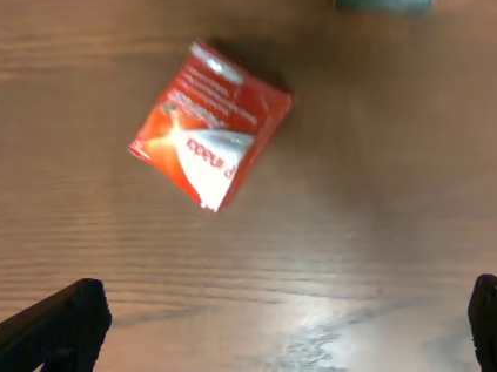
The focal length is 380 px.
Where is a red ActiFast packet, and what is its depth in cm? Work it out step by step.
Pixel: (220, 112)
Edges: (176, 182), (244, 71)
Apparent span = √((244 − 176)² + (182 − 71)²) = 130 px
Physical span ≈ 8.0 cm
Depth = focal length × physical span / apparent span = 380 × 8.0 / 130 = 23.4 cm
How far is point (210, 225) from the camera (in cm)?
26.8
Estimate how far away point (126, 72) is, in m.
0.279
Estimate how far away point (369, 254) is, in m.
0.253
